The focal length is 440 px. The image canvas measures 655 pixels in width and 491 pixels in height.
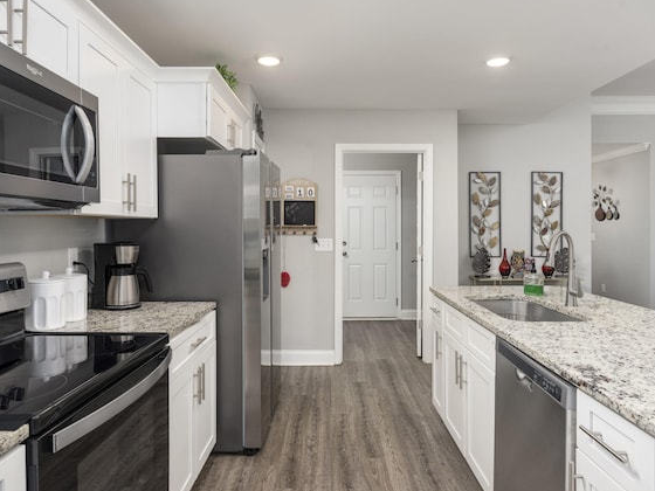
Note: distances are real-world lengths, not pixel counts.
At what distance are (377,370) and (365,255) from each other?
236 centimetres

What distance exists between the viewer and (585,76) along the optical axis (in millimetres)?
3264

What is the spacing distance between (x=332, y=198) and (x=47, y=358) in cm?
305

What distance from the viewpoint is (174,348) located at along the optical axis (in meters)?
1.80

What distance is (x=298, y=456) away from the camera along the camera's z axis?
249 cm

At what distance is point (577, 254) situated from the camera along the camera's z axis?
476 cm

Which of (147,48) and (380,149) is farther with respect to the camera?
(380,149)

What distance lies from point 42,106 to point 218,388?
1.68 meters

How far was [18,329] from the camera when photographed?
1.62m

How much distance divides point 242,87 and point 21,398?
2.88 meters

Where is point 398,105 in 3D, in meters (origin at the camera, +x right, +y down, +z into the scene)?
(0.66, -1.29, 4.01)

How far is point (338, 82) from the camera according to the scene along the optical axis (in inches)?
133

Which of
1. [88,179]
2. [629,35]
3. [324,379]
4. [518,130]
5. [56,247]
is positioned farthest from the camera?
[518,130]

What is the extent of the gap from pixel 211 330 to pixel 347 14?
1837 millimetres

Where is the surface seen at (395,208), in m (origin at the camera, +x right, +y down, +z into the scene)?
(0.97, -0.52, 6.12)

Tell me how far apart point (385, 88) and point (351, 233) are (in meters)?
2.87

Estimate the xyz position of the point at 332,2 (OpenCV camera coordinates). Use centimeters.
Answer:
(3, -123, 220)

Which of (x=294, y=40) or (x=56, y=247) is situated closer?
(x=56, y=247)

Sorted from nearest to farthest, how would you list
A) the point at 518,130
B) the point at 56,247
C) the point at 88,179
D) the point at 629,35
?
the point at 88,179 → the point at 56,247 → the point at 629,35 → the point at 518,130

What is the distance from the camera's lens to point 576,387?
1.20m

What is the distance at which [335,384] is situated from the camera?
366 centimetres

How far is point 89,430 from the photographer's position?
1136 millimetres

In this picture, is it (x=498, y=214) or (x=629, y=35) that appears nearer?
(x=629, y=35)
